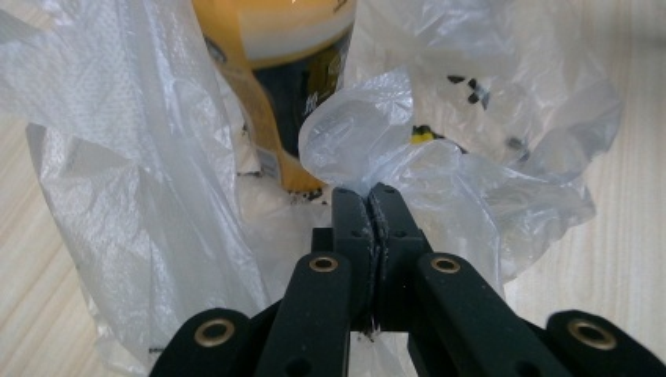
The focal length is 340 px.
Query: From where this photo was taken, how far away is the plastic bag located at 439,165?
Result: It's 12 cm away.
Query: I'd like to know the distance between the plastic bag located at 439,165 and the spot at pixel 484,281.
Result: roughly 6 cm
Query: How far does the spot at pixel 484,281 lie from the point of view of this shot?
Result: Maybe 7 cm.
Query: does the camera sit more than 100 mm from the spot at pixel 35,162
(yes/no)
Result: Yes
